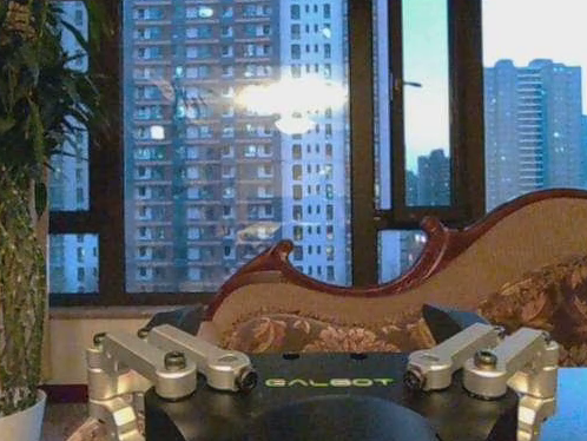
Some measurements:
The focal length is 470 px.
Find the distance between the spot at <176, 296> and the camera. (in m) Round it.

Roughly 2.46 m from the viewpoint.

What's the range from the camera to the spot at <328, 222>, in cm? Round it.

Its depth is about 248 cm.

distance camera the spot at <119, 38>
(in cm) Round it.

Looks like 238 cm.

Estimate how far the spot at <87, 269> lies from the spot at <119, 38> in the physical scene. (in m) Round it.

It comes to 1.22 m.

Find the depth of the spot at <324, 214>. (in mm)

That's 2474 mm.

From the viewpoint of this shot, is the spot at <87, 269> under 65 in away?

No

